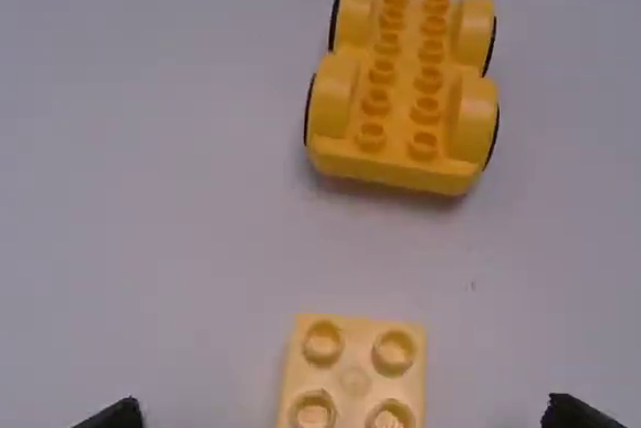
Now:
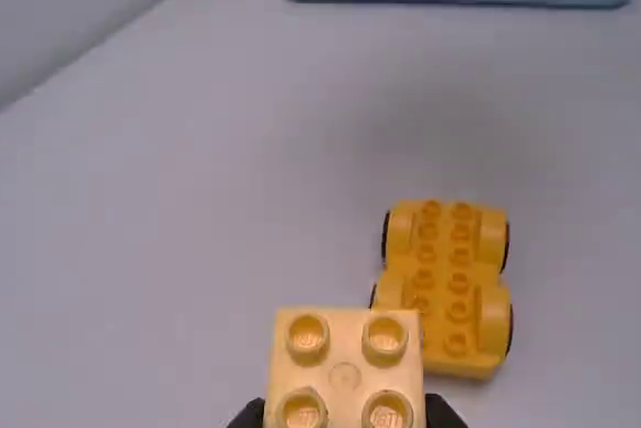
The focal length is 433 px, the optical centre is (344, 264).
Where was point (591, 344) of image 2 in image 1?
[580, 174]
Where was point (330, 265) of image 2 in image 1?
[259, 69]
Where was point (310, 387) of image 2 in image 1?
moved
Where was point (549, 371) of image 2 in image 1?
[530, 200]
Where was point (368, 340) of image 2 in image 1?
moved
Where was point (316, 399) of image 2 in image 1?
moved
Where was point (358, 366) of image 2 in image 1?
moved
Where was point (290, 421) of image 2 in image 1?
moved
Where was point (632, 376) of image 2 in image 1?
[625, 210]
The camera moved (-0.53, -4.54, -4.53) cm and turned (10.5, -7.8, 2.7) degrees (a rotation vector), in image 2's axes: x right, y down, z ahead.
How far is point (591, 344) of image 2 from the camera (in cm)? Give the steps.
Match in image 1: (580, 174)
Lens distortion: small
Without the rotation = (580, 174) rotated by (-10.5, 7.8, -2.7) degrees = (653, 237)
Parallax in y = 237 - 344 = -107 px
Pixels from centre = 237 - 264 = -27 px
Depth = (focal length * move down - pixels from centre * move ahead) / parallax = (433 * (-4.54) - (-27) * (-4.53)) / (-107) = (-1965.82 - 122.31) / (-107) = -2088.13 / (-107) = 19.5 cm
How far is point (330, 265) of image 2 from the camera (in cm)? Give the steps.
Match in image 1: (259, 69)
Lens distortion: small
Without the rotation = (259, 69) rotated by (-10.5, 7.8, -2.7) degrees = (316, 163)
Parallax in y = 163 - 265 = -102 px
Pixels from centre = 163 - 264 = -101 px
Depth = (focal length * move down - pixels from centre * move ahead) / parallax = (433 * (-4.54) - (-101) * (-4.53)) / (-102) = (-1965.82 - 457.53) / (-102) = -2423.35 / (-102) = 23.8 cm
